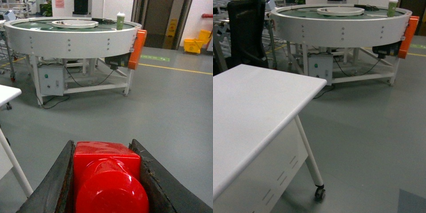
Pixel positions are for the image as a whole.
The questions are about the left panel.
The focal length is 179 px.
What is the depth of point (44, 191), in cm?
6.3
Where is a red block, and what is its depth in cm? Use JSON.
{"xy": [110, 179], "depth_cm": 6.4}
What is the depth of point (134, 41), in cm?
197.6
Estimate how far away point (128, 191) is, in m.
0.061
